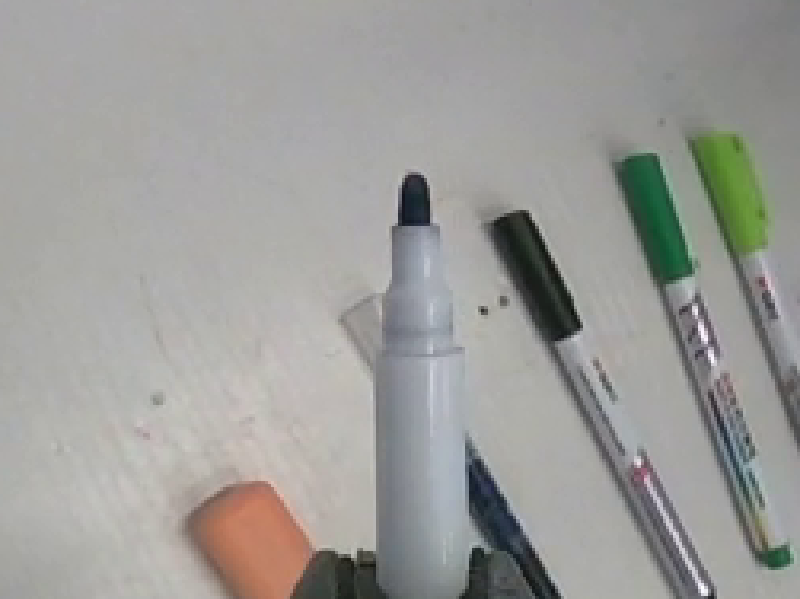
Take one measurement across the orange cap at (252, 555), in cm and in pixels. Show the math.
Real span ≈ 2.5 cm
Endpoints: (220, 578), (298, 523)
Apparent span = √((298 − 220)² + (578 − 523)²) = 95 px
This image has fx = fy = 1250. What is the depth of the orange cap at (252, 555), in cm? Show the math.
Depth = focal length × real span ÷ apparent span = 1250 × 2.5 ÷ 95 = 32.9 cm
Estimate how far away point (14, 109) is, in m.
0.332
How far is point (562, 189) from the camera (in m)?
0.394
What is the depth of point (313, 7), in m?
0.367
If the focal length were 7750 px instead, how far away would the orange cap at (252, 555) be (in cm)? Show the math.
Depth = focal length × real span ÷ apparent span = 7750 × 2.5 ÷ 95 = 203.9 cm
